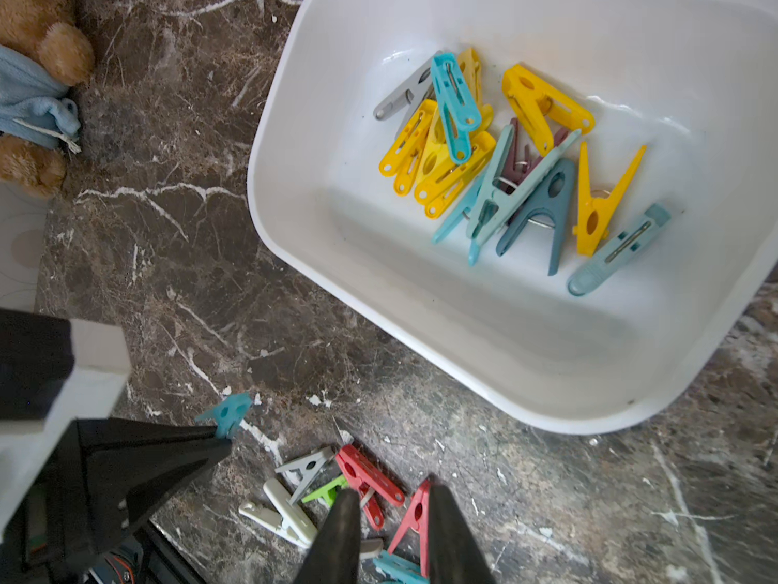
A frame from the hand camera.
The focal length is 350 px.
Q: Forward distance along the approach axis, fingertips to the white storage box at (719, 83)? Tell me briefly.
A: Approximately 4.0 in.
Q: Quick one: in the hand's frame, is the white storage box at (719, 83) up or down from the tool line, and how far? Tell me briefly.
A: Approximately 4.0 in up.
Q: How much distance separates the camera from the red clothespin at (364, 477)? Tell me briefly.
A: Depth: 9.6 in.
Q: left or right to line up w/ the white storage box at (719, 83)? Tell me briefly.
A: Right, as far as I can tell.
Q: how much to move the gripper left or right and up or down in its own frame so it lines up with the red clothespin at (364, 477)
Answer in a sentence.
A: Go 0.8 in left and 4.7 in down.
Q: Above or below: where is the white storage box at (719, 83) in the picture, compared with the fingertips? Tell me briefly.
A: In the picture, the white storage box at (719, 83) is above the fingertips.
